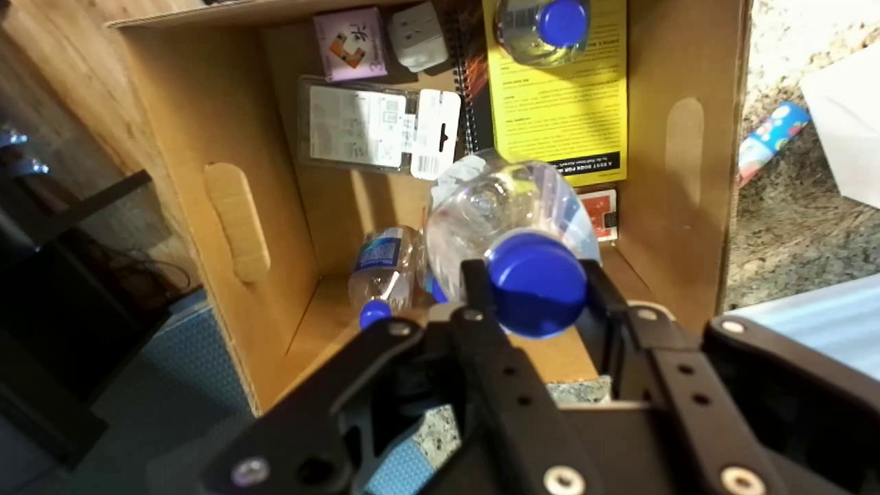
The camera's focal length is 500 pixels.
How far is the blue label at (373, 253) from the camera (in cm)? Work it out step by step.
Physical size ≈ 4.5 cm
Edges: (359, 255), (399, 251)
Apparent size = √((399 − 359)² + (255 − 251)²) = 40 px
Depth = focal length × physical size ÷ apparent size = 500 × 4.5 ÷ 40 = 56.2 cm
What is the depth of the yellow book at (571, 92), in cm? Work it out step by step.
Physical size ≈ 14.1 cm
Edges: (490, 93), (625, 92)
Apparent size = √((625 − 490)² + (93 − 92)²) = 135 px
Depth = focal length × physical size ÷ apparent size = 500 × 14.1 ÷ 135 = 52.2 cm
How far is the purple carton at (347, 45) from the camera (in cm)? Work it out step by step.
Physical size ≈ 6.1 cm
Edges: (320, 50), (382, 40)
Apparent size = √((382 − 320)² + (50 − 40)²) = 63 px
Depth = focal length × physical size ÷ apparent size = 500 × 6.1 ÷ 63 = 48.4 cm
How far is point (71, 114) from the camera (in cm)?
139.2
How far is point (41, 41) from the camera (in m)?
1.313
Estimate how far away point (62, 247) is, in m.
1.487
